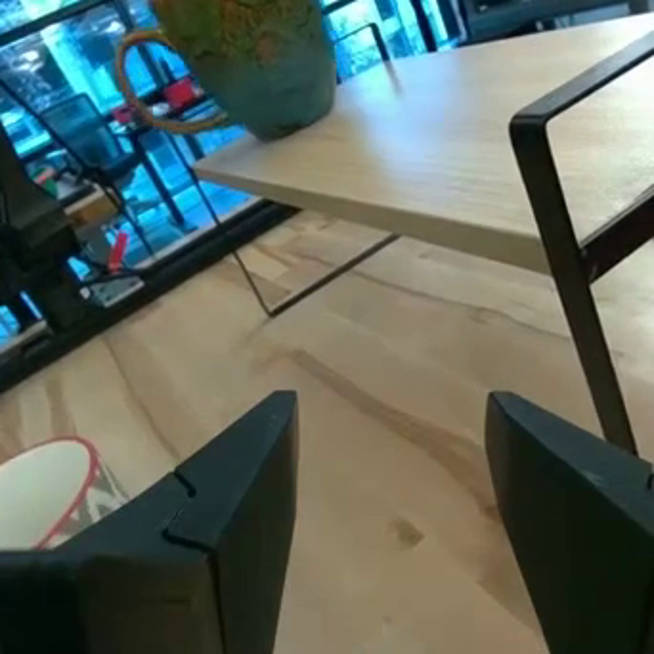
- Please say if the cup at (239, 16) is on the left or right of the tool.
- Left.
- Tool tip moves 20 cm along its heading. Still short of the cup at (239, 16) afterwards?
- Yes.
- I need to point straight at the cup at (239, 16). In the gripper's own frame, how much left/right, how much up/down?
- 7.4 cm left / 9.1 cm up.
